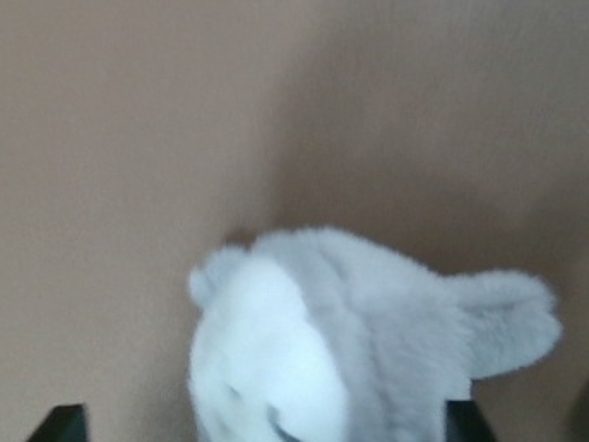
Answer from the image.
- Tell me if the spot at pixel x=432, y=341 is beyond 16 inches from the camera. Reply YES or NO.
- NO
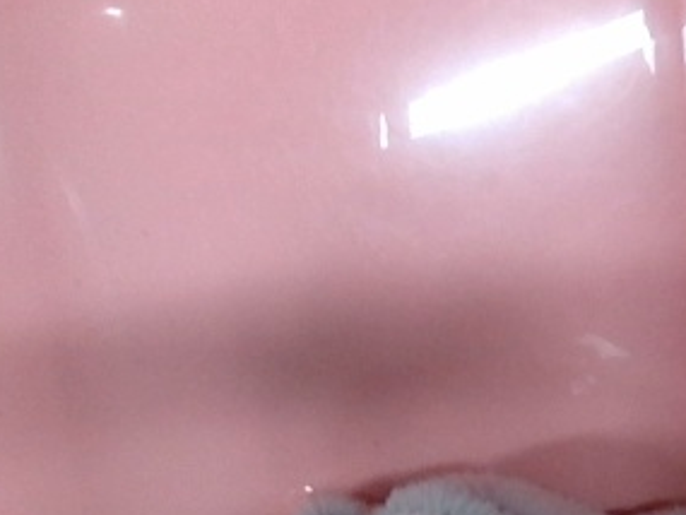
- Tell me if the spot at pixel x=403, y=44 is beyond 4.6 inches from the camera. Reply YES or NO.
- YES
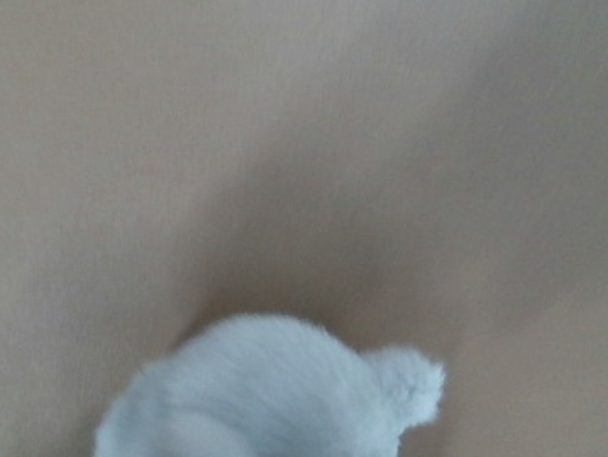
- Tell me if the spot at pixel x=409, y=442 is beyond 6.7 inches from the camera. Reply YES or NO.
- YES
